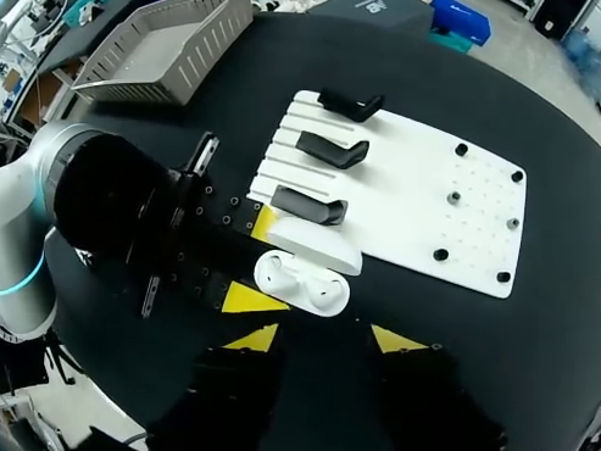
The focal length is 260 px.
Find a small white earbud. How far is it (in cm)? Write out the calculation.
Location: (324, 293)
Edges: (307, 294), (341, 294)
Size in the image = 341 − 307 = 34 px
Physical size ≈ 1.6 cm
Distance from the camera = focal length × physical size ÷ size in the image = 260 × 1.6 ÷ 34 = 12.2 cm
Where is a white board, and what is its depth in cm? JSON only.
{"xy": [400, 220], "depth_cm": 24.2}
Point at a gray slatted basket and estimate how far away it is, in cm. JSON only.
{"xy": [159, 55], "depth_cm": 33.6}
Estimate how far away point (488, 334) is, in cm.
22.1
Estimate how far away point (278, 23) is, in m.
0.322
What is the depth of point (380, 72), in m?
0.287
